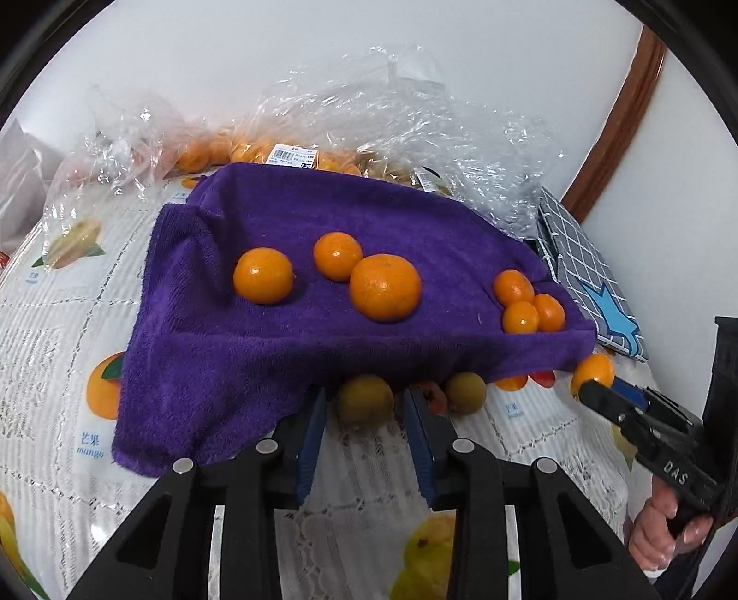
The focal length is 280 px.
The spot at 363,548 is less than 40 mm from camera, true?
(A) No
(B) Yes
(A) No
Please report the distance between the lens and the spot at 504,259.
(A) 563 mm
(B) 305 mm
(B) 305 mm
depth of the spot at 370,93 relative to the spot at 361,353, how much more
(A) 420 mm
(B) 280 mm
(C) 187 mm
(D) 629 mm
(C) 187 mm
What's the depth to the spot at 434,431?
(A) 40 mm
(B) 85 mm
(B) 85 mm
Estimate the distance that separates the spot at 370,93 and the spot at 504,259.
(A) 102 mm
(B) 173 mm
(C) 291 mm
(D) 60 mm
(C) 291 mm
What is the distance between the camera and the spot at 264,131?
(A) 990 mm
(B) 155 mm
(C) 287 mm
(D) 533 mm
(C) 287 mm
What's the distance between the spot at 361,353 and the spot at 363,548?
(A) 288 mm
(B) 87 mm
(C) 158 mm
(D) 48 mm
(B) 87 mm
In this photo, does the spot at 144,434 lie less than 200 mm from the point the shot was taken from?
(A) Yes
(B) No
(A) Yes
